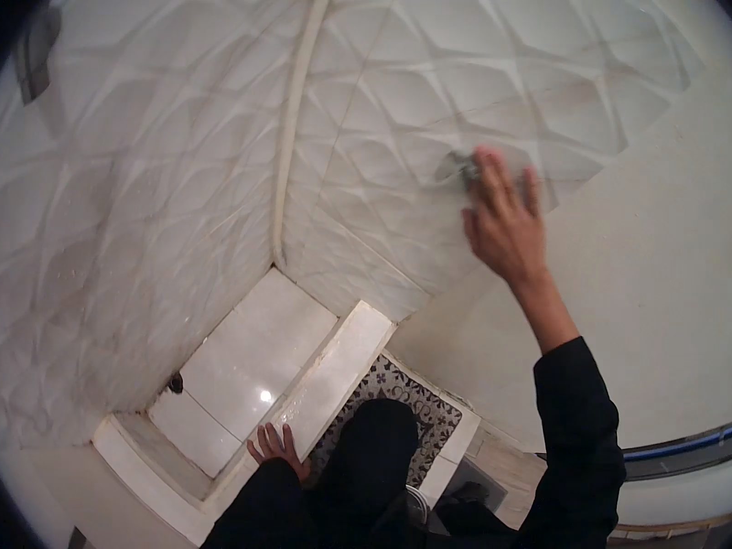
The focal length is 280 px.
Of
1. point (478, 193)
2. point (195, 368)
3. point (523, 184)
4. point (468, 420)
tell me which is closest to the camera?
point (523, 184)

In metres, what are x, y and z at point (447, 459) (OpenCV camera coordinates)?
(0.259, 0.611, 0.752)

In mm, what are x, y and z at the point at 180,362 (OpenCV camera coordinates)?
(-524, 245, 642)

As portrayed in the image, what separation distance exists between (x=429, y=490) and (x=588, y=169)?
937 millimetres

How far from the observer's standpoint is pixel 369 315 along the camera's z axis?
692mm

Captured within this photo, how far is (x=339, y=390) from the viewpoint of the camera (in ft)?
1.900

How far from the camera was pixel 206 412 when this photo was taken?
2.027 feet

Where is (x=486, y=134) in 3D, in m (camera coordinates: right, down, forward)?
(0.137, -0.162, 0.274)

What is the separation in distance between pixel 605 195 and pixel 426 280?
35.2cm

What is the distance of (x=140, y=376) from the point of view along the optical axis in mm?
453

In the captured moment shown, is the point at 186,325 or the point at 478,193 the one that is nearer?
the point at 478,193

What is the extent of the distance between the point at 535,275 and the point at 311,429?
20.17 inches

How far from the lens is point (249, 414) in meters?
0.657

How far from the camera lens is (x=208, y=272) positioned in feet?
1.750

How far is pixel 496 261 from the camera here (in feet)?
1.059

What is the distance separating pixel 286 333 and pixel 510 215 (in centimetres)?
69.6

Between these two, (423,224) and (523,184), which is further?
(423,224)

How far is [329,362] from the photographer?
601 millimetres

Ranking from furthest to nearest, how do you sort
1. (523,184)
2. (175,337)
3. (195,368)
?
(195,368) → (175,337) → (523,184)

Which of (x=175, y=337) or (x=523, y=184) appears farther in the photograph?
(x=175, y=337)

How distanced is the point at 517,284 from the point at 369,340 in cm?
42.0

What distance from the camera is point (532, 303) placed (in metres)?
0.297

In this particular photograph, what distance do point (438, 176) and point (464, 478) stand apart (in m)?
1.043
